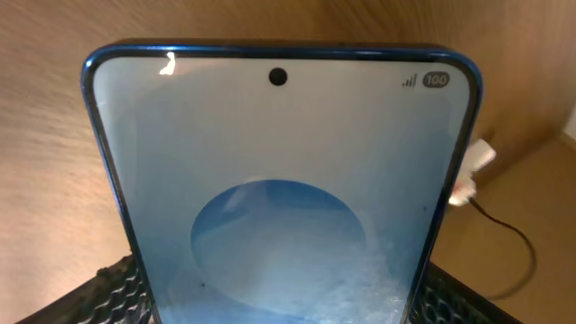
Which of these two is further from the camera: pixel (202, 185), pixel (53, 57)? pixel (53, 57)
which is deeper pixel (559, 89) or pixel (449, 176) pixel (559, 89)
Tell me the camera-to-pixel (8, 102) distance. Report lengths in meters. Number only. 0.148
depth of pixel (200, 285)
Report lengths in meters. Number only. 0.089
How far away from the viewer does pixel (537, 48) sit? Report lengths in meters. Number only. 0.358
